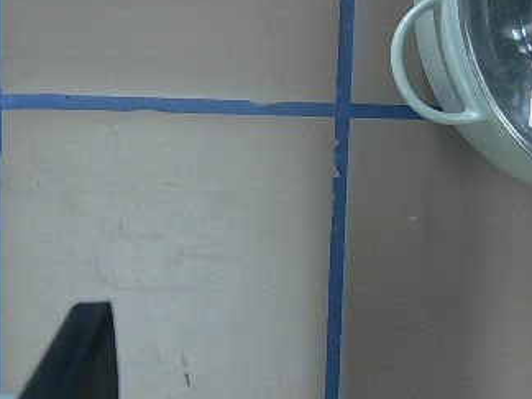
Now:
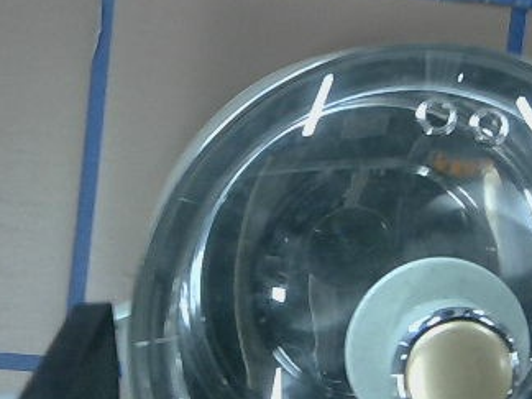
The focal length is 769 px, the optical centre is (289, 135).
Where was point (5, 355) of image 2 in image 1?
[289, 103]
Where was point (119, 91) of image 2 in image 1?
out of view
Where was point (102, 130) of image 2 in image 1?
out of view
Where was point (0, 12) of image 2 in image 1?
out of view
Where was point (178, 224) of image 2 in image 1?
out of view
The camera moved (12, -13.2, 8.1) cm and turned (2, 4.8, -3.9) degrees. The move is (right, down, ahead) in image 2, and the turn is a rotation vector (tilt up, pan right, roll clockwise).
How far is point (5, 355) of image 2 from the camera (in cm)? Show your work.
Match in image 1: (289, 103)
Lens distortion: small
Without the rotation = (289, 103) rotated by (-2, -4.8, 3.9) degrees = (226, 128)
Disparity in y = 128 − 355 = -227 px
Pixels from centre = 128 − 135 = -7 px
Depth = (focal length × move down − pixels from centre × move ahead) / disparity = (769 × (-13.2) − (-7) × 8.1) / (-227) = (-10150.8 − (-56.7)) / (-227) = -10094.1 / (-227) = 44.5 cm
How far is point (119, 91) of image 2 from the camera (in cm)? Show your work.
Match in image 1: out of view, so can't triangulate
Depth ≈ 44.3 cm
